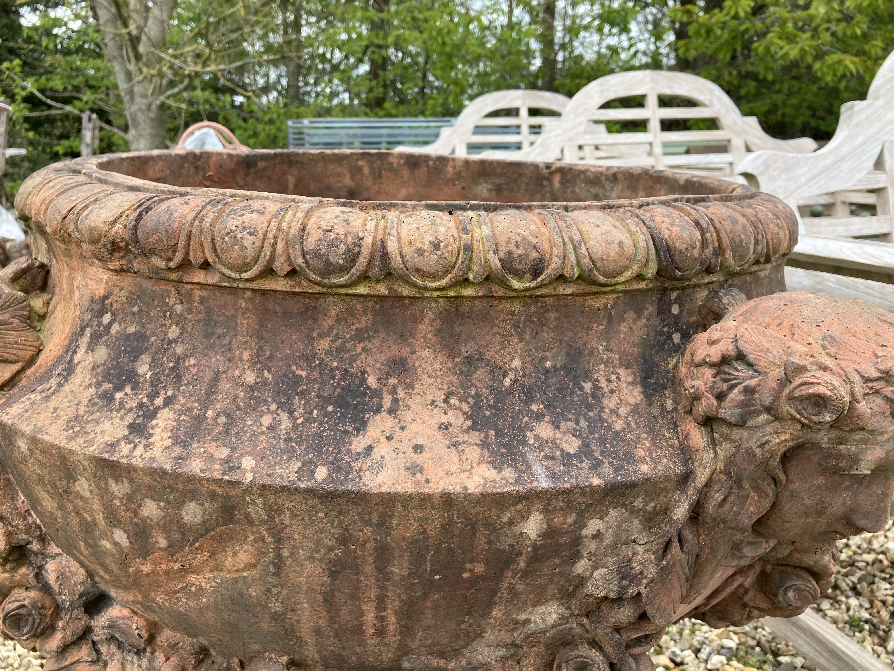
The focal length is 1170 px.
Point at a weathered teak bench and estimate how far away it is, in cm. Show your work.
Pixel: (655, 126)
Edge pixels: (489, 153), (814, 142)
Apparent span = √((814 - 489)² + (153 - 142)²) = 325 px
Real span ≈ 115.0 cm
Distance = focal length · real span / apparent span = 1170 · 115.0 / 325 = 414.0 cm
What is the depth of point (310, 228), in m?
2.171
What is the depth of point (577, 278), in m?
2.200
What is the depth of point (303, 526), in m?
2.174
